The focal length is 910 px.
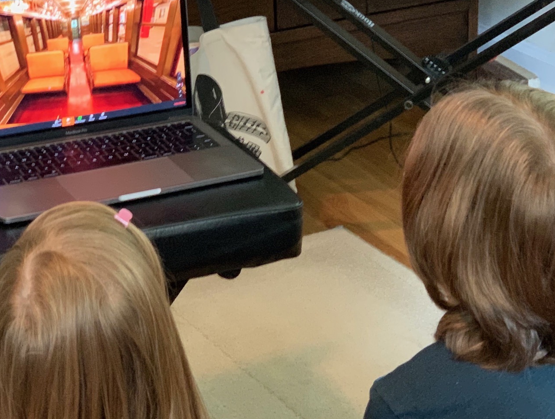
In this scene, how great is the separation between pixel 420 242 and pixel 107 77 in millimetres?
601

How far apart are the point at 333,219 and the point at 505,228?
1.39 metres

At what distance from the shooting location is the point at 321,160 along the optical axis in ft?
6.69

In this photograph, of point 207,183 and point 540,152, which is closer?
point 540,152

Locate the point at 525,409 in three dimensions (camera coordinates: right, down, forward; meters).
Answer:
(0.24, 0.19, 0.87)

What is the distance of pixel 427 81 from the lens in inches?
73.5

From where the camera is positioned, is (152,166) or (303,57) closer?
(152,166)

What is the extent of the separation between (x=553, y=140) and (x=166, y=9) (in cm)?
68

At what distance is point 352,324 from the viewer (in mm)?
1867

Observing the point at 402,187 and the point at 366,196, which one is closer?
the point at 402,187

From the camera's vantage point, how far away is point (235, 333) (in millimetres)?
1849

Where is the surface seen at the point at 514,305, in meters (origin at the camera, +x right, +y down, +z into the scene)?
(0.24, 0.10, 0.92)

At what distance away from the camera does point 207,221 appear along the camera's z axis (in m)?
1.13

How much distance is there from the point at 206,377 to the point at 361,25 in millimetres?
787

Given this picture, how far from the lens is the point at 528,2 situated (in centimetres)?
289

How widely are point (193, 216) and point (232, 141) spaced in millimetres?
216

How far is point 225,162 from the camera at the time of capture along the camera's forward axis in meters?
1.25

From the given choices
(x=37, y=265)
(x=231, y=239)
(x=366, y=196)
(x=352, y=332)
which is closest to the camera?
(x=37, y=265)

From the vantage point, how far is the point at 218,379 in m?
1.73

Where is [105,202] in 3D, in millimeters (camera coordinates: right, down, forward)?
(-215, -8, 1151)

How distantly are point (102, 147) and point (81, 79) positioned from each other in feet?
0.36

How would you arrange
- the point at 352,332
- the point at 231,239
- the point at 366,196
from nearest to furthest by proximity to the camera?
1. the point at 231,239
2. the point at 352,332
3. the point at 366,196

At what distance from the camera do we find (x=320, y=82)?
10.0 feet
